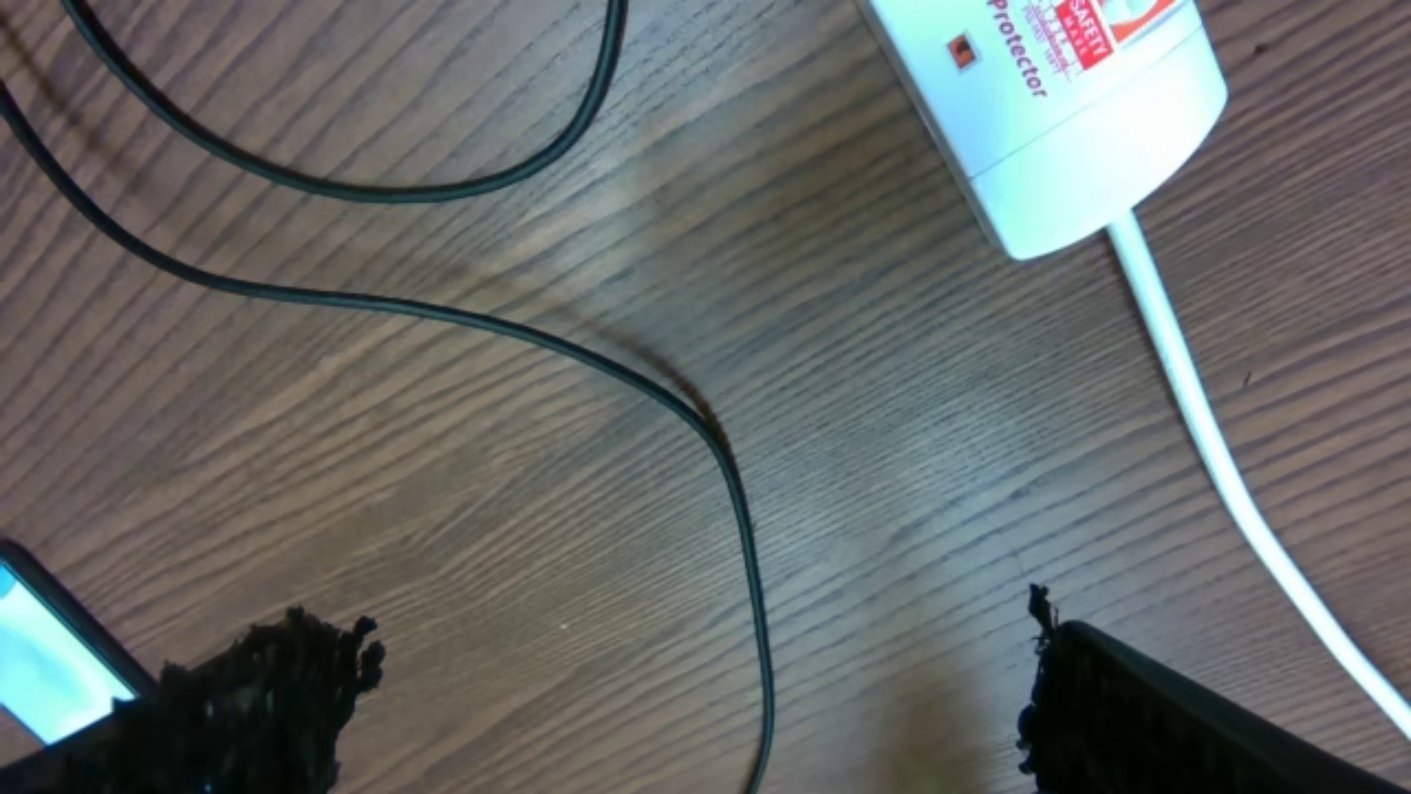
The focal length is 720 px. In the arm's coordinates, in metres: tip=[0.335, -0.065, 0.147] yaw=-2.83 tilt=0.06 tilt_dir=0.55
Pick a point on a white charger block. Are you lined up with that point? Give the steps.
White charger block: at (1070, 91)
Spot straight below the gripper: (729, 297)
Error right in the picture ≈ 0.085 m
Error up in the picture ≈ 0.064 m
Picture right, in the arm's axes = (cos(yaw), sin(yaw)) = (cos(-2.83), sin(-2.83)) = (-0.952, -0.307)
Picture up, in the arm's axes = (-sin(yaw), cos(yaw)) = (0.307, -0.952)
Move = error right × picture right + error up × picture up = 0.085 × (-0.952, -0.307) + 0.064 × (0.307, -0.952) = (-0.061, -0.087) m
New position = tip + move = (0.335, -0.065) + (-0.061, -0.087) = (0.274, -0.152) m
Distance to move = √((-0.061)² + (-0.087)²) = 0.106 m
Lined up (within 0.02 m)? 0.106 ≥ 0.02, so no
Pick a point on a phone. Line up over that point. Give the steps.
Phone: at (71, 671)
Spot straight below the gripper: (729, 297)
Error right in the picture ≈ -0.296 m
Error up in the picture ≈ -0.184 m
Picture right, in the arm's axes = (cos(yaw), sin(yaw)) = (cos(-2.83), sin(-2.83)) = (-0.952, -0.307)
Picture up, in the arm's axes = (-sin(yaw), cos(yaw)) = (0.307, -0.952)
Move = error right × picture right + error up × picture up = -0.296 × (-0.952, -0.307) + (-0.184) × (0.307, -0.952) = (0.225, 0.266) m
New position = tip + move = (0.335, -0.065) + (0.225, 0.266) = (0.560, 0.201) m
Distance to move = √(0.225² + 0.266²) = 0.348 m
Lined up to begin with (within 0.02 m)? 0.348 ≥ 0.02, so no
